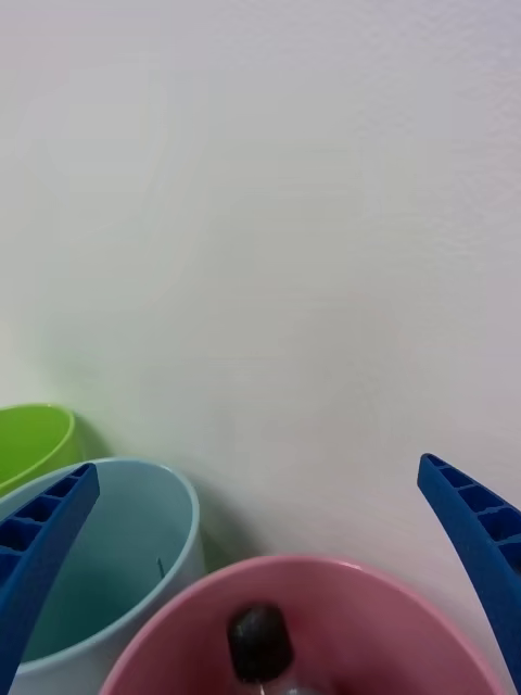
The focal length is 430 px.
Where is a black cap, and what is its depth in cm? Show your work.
Location: (258, 641)
Edges: (230, 652), (289, 637)
Size in pixels = √((289 - 230)² + (652 - 637)²) = 61 px
Real size ≈ 3.4 cm
Depth = focal length · real size / size in pixels = 430 · 3.4 / 61 = 24.0 cm
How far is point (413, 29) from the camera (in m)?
0.15
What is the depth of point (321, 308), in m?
0.22
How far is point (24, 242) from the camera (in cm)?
37.9
